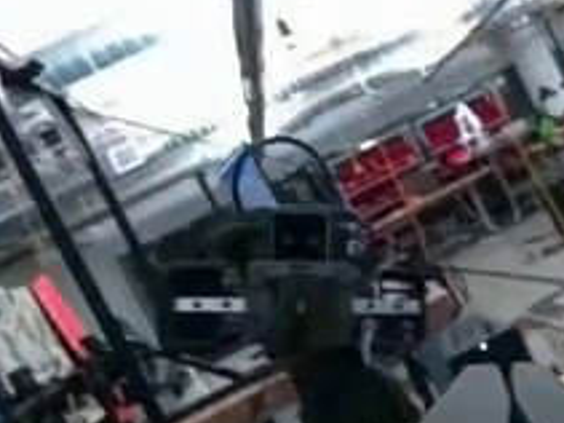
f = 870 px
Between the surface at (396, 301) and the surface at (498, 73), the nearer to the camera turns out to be the surface at (396, 301).
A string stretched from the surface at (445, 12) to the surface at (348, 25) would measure 0.58 meters.
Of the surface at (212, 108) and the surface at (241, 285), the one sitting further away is the surface at (212, 108).
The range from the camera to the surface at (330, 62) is 5.02 meters.
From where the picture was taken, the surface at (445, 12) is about 5.05 meters away.
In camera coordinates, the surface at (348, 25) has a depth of 5.00 meters.
